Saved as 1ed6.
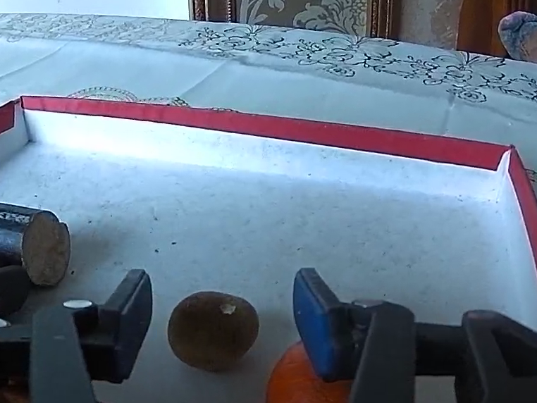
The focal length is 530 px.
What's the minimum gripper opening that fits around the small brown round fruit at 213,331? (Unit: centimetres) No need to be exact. approximately 3 centimeters
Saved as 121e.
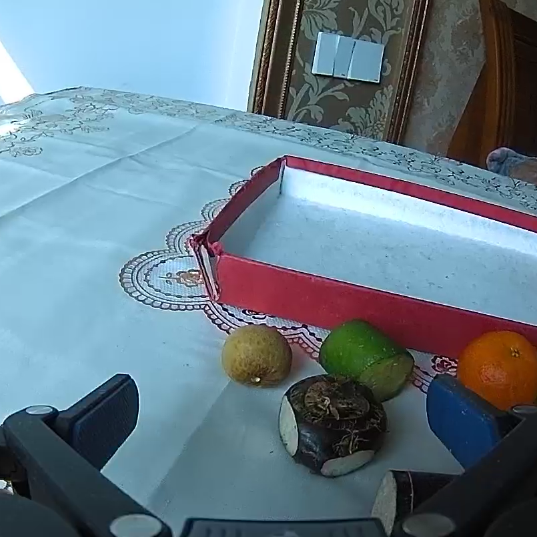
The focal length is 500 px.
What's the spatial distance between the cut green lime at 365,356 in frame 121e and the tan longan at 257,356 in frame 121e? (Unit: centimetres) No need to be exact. approximately 5 centimeters
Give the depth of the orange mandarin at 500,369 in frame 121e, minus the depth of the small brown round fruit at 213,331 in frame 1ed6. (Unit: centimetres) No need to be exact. 4 centimeters
